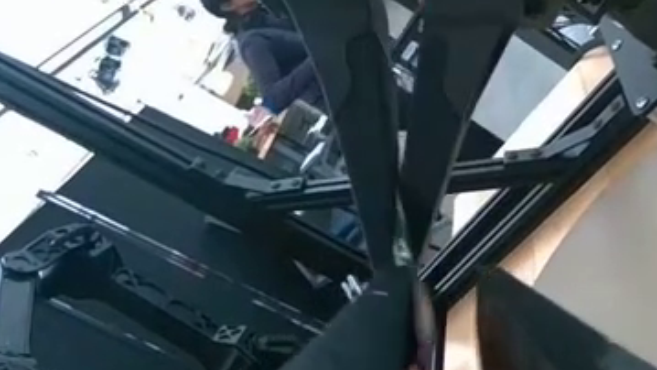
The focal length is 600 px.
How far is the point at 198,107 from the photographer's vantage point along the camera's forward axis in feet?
12.448

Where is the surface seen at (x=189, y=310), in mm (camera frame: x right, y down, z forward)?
(-179, 165, 794)

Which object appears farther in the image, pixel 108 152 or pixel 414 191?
pixel 108 152

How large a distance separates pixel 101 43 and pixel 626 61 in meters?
3.745

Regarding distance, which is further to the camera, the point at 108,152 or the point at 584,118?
the point at 108,152

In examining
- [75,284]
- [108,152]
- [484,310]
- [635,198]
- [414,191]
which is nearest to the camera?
[484,310]

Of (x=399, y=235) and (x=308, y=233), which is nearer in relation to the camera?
(x=399, y=235)

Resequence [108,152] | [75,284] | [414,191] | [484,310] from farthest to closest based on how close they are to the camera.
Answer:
1. [75,284]
2. [108,152]
3. [414,191]
4. [484,310]

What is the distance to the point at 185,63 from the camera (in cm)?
389.0

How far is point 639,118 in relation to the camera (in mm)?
447

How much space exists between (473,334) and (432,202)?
442mm

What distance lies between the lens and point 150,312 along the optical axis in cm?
77.6

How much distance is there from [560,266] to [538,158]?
0.095 metres

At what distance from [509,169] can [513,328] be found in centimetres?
44.9

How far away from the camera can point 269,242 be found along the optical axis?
1.936 feet

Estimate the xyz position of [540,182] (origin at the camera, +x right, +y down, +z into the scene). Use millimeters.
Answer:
(185, -2, 502)

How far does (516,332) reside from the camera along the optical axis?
7.5 cm

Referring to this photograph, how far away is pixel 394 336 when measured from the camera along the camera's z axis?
0.246 feet

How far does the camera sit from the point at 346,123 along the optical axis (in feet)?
0.442

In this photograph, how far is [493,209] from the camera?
0.568m

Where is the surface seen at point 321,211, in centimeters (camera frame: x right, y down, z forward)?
(-0.5, 2.7, 59.2)

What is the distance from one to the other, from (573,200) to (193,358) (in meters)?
0.550

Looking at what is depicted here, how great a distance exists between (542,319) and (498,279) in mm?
17
